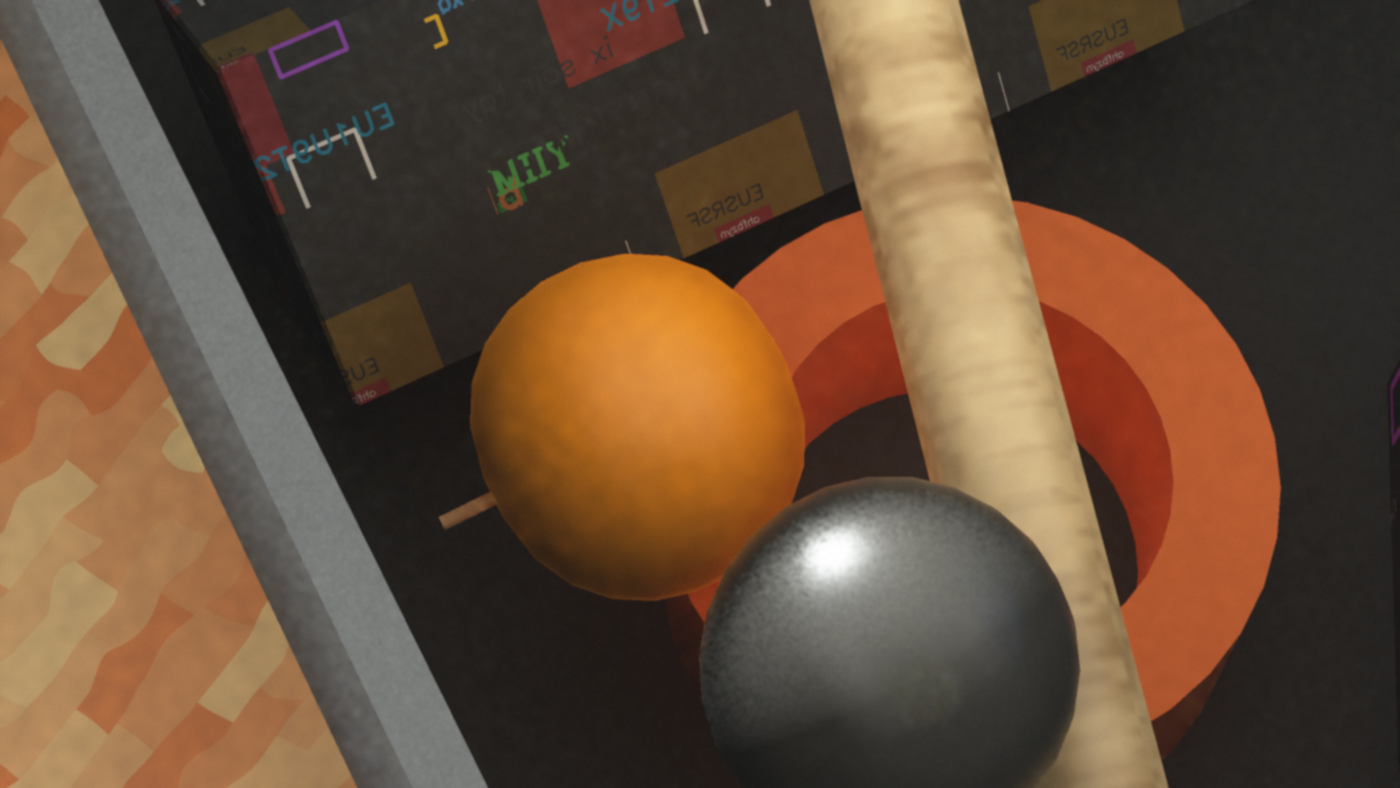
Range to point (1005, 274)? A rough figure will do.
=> ~48cm
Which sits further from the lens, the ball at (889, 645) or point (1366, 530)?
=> point (1366, 530)
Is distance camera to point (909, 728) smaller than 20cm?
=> no
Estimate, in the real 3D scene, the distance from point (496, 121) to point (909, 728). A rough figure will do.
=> ~18cm
